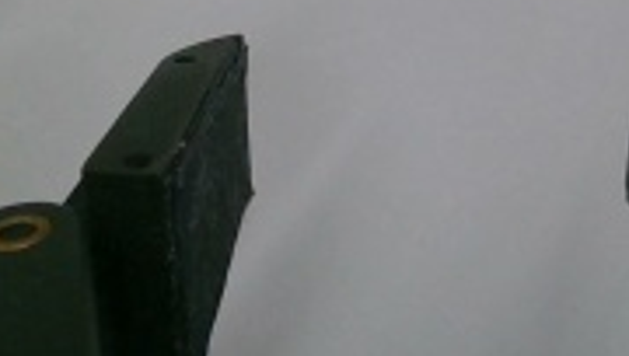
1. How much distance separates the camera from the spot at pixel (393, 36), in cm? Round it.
The depth is 19 cm.
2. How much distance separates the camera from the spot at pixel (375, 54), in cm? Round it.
The depth is 19 cm.
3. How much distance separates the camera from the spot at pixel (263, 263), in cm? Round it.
The depth is 17 cm.
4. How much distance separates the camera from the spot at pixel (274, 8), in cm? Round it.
The depth is 19 cm.
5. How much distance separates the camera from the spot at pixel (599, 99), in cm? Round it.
The depth is 20 cm.
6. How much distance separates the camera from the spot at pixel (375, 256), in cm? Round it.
The depth is 17 cm.
